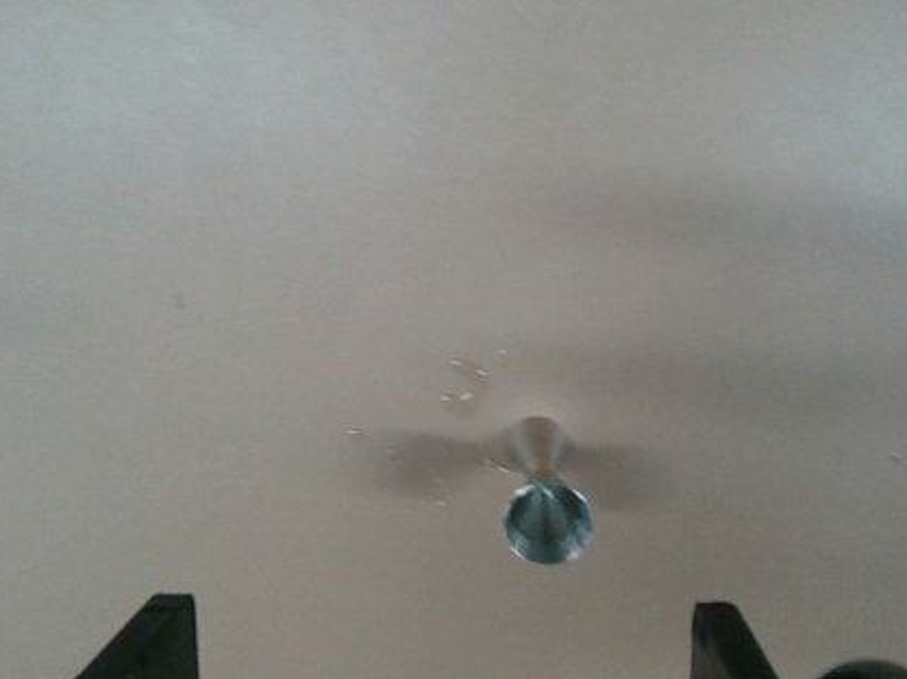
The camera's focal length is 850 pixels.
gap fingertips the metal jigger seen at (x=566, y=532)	0.31m.
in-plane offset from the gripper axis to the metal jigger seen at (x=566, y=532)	Right by 0.05m, then down by 0.08m.
